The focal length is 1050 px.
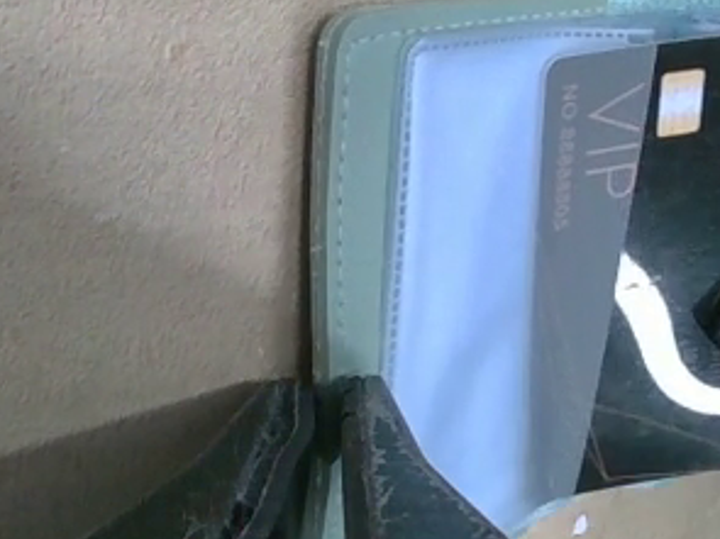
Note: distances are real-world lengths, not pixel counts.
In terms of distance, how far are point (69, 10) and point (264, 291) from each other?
4.8cm

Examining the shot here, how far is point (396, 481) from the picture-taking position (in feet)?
0.33

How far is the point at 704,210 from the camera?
182 millimetres

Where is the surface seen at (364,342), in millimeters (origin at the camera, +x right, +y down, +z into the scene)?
(1, 10, 151)

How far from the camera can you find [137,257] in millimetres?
128

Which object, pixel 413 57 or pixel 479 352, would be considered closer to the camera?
pixel 413 57

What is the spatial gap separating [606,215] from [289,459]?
7.4 cm

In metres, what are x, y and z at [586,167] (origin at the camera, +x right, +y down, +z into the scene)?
(0.036, -0.016, 0.165)

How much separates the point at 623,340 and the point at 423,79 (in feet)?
0.22

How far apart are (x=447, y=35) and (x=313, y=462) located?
0.06 metres

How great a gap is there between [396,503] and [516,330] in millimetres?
78

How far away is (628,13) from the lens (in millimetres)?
164

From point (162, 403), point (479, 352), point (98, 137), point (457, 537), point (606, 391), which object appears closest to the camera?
point (457, 537)

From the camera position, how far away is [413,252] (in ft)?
0.49

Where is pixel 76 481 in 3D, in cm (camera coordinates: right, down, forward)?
(-3.6, 2.7, 13.4)

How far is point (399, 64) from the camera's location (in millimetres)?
138

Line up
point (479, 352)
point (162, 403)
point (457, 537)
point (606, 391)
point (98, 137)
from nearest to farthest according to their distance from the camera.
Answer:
point (457, 537)
point (98, 137)
point (162, 403)
point (479, 352)
point (606, 391)

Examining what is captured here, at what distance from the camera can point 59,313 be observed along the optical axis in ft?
0.41

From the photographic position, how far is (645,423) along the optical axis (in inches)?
7.66

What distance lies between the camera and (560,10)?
156mm

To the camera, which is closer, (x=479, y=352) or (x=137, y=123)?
(x=137, y=123)

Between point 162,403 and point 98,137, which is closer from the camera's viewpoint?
point 98,137

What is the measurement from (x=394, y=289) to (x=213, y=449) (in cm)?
4.9
